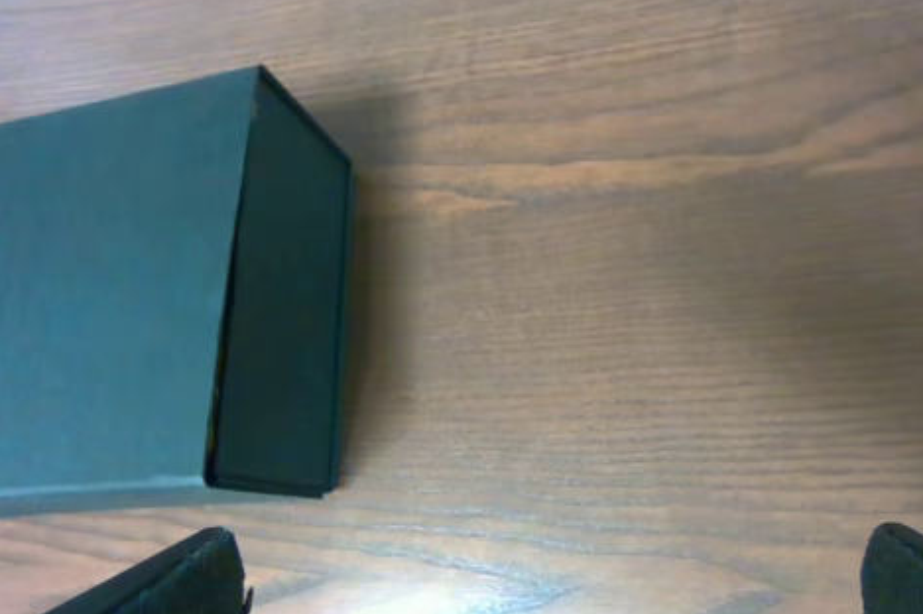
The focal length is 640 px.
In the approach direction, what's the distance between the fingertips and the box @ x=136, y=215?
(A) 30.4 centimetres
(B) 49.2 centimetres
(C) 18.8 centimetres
C

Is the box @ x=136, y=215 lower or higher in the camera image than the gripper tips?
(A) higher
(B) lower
A

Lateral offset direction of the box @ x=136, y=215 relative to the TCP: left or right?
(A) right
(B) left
B

